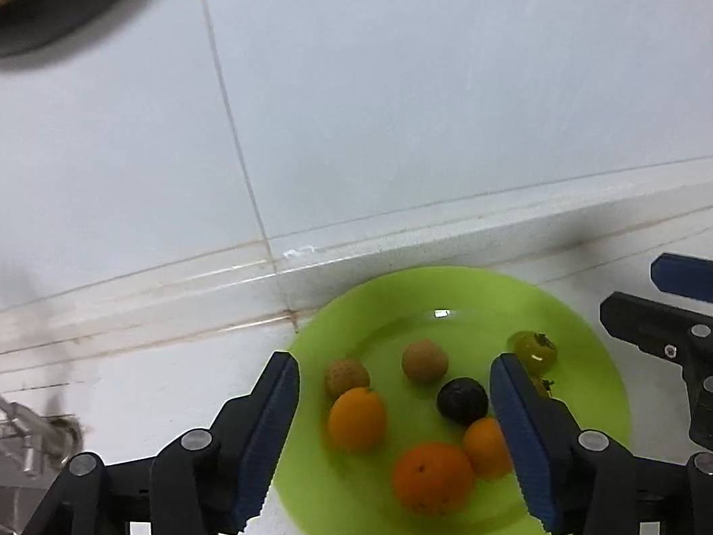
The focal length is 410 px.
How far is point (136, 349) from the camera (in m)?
0.28
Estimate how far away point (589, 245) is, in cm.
34.0
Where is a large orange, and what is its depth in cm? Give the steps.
Pixel: (356, 417)
Opposite edges: (327, 420), (386, 420)
Span in the image = 386 − 327 = 59 px
Real span ≈ 3.1 cm
Depth = focal length × real span / span in the image = 410 × 3.1 / 59 = 21.5 cm
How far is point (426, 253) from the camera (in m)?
0.30
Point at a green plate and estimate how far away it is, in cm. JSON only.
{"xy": [337, 495], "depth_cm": 19.3}
